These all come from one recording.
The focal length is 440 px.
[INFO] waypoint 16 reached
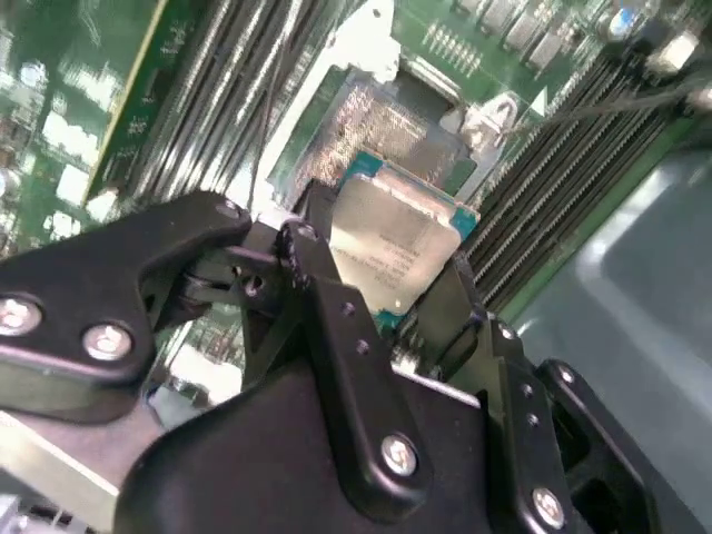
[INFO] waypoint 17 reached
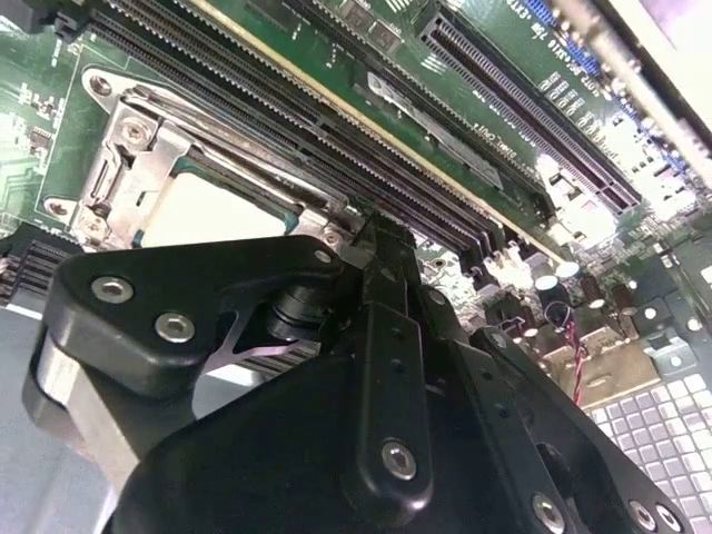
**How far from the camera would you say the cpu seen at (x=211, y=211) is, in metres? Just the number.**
0.146

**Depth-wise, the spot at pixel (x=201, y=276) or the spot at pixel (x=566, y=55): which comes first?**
spot at pixel (x=201, y=276)

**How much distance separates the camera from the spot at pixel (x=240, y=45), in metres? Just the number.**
0.112

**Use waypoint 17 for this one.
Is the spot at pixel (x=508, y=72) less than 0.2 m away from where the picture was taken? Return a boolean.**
True

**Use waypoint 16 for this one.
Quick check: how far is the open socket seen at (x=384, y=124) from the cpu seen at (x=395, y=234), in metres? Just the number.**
0.043

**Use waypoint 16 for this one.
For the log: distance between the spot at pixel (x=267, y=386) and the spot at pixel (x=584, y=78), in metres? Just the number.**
0.155

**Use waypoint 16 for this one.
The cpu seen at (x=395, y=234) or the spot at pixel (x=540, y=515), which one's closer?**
spot at pixel (x=540, y=515)

